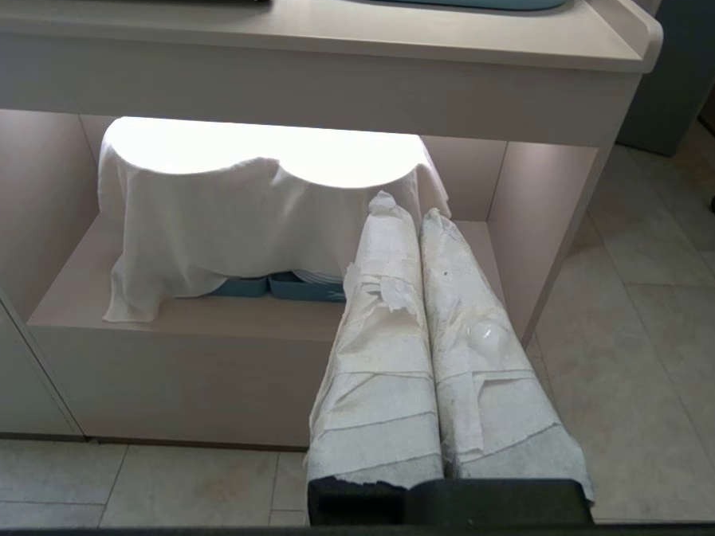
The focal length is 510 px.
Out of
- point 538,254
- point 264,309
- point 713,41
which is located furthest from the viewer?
point 713,41

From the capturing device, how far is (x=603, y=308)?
4.868 ft

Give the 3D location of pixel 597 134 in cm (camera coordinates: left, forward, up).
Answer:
(-27.9, 59.2, 15.6)

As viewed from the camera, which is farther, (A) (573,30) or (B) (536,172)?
(B) (536,172)

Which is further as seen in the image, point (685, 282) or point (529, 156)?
point (685, 282)

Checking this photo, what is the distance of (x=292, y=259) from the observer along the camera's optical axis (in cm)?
86.5

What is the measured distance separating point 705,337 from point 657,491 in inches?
21.01

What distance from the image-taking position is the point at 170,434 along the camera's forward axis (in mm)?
1105

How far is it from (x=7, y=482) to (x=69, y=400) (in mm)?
256

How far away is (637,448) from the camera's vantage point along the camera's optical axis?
119.9cm

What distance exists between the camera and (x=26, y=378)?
0.98 meters

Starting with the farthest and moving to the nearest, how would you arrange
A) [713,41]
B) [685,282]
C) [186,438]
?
1. [713,41]
2. [685,282]
3. [186,438]

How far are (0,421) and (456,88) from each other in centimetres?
112.4

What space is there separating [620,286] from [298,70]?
1347 millimetres

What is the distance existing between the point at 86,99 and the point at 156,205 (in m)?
0.24

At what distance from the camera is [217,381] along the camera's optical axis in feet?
3.17

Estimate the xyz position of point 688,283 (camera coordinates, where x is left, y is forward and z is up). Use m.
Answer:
(-1.030, 1.573, -0.050)

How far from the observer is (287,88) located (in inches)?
22.28

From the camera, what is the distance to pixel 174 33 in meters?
0.52

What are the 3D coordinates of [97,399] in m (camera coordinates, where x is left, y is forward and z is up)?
(0.507, 1.020, -0.257)

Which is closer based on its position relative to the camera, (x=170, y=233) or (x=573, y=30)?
(x=573, y=30)

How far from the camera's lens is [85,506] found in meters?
1.07

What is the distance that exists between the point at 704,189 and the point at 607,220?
501mm
